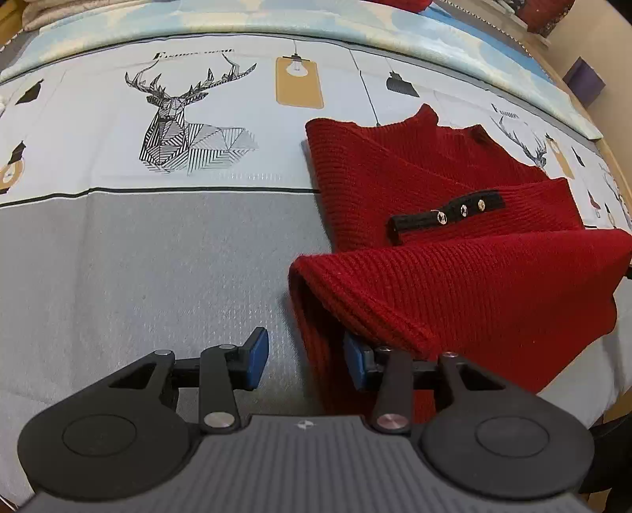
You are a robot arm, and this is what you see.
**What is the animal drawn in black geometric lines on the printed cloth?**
A deer with antlers

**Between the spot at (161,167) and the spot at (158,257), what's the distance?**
9.4 centimetres

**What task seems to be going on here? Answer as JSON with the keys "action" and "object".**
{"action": "folding", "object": "red knitted garment"}

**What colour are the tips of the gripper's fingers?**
Blue

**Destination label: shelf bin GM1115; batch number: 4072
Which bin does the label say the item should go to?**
GM1115

